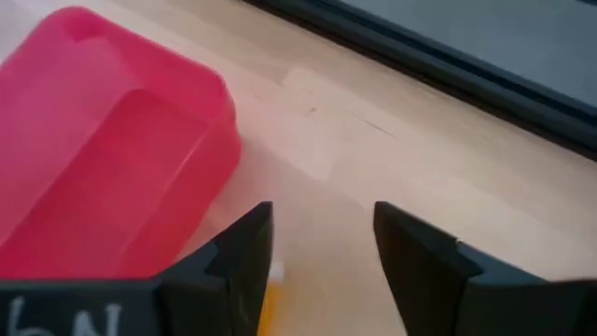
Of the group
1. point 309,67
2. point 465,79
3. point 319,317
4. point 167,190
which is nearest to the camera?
point 167,190

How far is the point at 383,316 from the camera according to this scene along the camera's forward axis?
17.3cm

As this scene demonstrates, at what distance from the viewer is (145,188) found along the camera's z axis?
0.206 meters

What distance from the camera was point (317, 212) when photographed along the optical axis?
194mm

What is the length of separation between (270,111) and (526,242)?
7.20 inches

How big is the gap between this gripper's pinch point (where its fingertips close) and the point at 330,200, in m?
0.087

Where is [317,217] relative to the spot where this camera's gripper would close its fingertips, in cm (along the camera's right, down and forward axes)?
(0.1, 1.2, 8.4)

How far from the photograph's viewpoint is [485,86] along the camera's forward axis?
198 millimetres

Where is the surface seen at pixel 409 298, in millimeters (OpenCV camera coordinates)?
(30, 35, 82)

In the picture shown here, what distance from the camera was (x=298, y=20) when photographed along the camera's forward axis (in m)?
0.237

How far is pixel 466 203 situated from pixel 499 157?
0.128 ft

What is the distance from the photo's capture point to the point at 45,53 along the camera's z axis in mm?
178

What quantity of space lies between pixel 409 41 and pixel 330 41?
0.188 ft

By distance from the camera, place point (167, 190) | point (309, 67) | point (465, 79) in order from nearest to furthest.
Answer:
point (167, 190) → point (465, 79) → point (309, 67)

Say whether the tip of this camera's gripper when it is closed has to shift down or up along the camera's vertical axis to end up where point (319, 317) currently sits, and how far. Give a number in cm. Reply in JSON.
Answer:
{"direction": "down", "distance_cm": 6.8}

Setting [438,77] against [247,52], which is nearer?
[438,77]

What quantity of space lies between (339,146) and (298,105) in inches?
1.65

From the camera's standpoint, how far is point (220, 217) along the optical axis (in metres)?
0.198

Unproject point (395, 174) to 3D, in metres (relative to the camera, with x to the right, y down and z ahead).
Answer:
(0.063, 0.003, 0.198)

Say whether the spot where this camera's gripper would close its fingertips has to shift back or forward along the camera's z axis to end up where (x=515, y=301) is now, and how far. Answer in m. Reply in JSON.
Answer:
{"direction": "back", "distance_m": 0.062}

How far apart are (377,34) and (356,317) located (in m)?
0.188

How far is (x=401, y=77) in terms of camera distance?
8.57 inches

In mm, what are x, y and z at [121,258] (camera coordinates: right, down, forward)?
(-78, 39, 131)

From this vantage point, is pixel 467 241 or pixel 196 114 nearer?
pixel 467 241

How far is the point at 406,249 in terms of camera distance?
3.25 inches

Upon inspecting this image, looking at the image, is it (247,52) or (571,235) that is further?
(247,52)

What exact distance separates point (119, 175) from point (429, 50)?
0.232 meters
